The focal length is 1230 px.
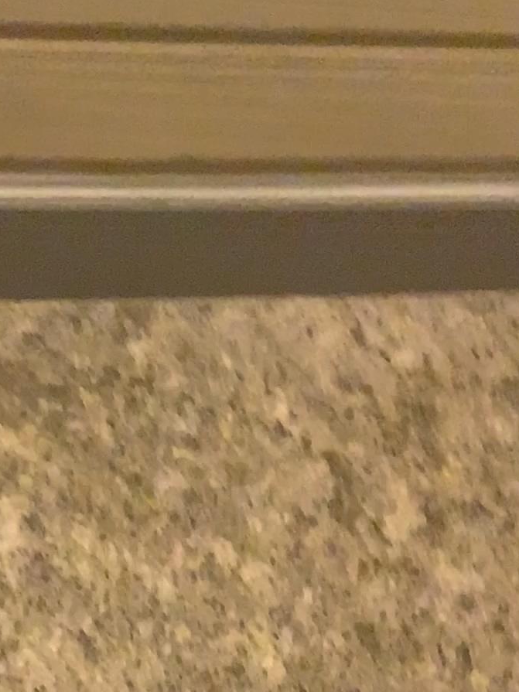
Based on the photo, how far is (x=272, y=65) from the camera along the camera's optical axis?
2.94 metres

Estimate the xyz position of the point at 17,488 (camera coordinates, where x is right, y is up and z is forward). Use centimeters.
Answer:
(-49, -29, 245)

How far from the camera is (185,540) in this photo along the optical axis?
237cm

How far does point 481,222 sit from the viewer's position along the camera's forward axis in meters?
3.25

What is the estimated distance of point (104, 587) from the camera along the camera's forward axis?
222 centimetres

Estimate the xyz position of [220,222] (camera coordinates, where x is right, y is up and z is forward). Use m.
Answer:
(-0.10, 0.30, 3.10)

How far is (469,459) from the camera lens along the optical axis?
275cm

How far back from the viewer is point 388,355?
10.1ft

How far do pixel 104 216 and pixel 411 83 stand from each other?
0.79 metres

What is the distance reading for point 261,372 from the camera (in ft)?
9.67

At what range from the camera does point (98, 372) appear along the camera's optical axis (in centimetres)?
285

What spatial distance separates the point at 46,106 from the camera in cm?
286

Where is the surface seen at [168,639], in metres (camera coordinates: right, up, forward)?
(-0.16, -0.51, 2.13)
